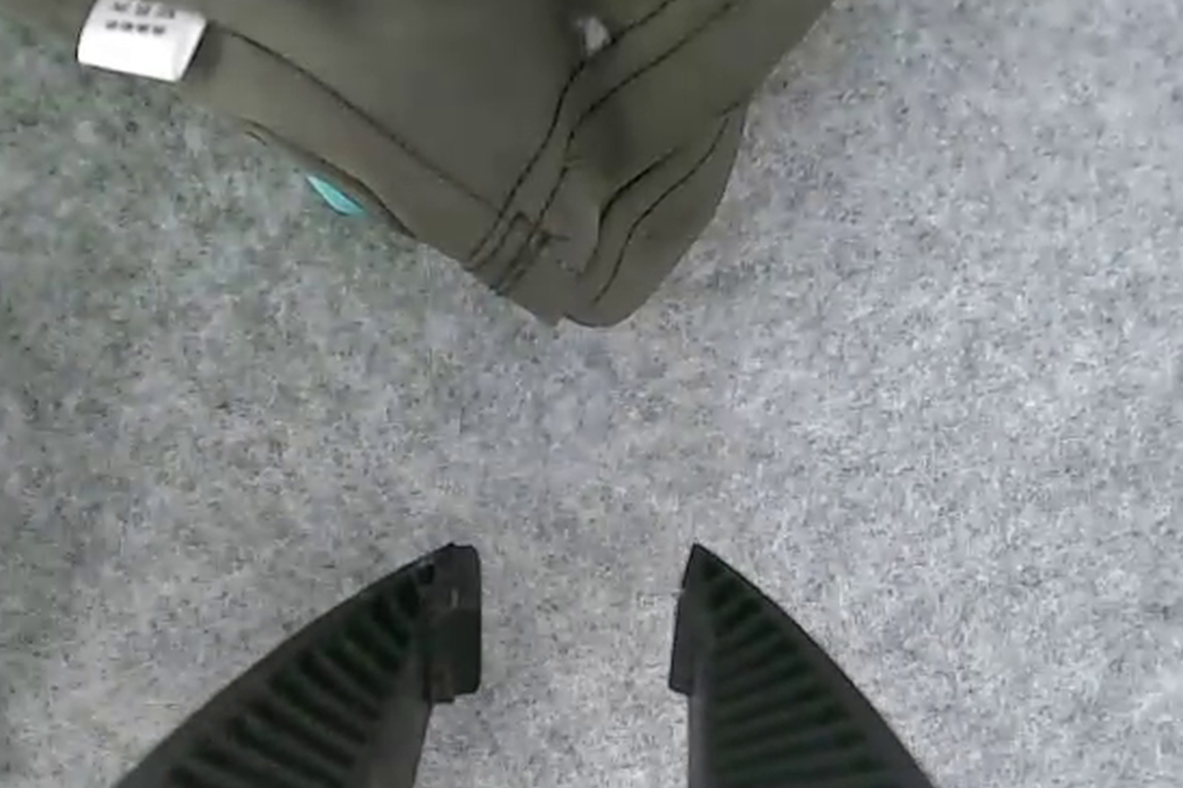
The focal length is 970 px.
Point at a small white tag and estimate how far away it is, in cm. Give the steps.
Location: (141, 33)
Endpoints: (84, 23), (192, 54)
Apparent size = √((192 - 84)² + (54 - 23)²) = 112 px
Actual size ≈ 1.6 cm
Depth = focal length · actual size / apparent size = 970 · 1.6 / 112 = 13.9 cm
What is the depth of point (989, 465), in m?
0.214
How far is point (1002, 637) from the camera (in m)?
0.224
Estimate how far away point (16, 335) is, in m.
0.197
